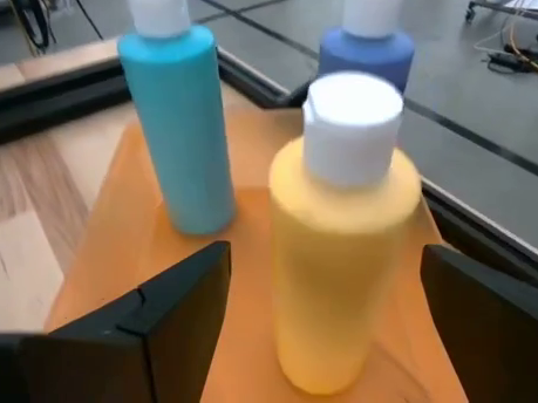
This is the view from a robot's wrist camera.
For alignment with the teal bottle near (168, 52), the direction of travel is left.
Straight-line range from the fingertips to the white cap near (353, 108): 4 cm.
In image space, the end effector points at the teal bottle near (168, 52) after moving up.
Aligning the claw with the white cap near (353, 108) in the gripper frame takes 1 cm right and 4 cm up.
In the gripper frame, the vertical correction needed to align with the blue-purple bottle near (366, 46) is 6 cm up.
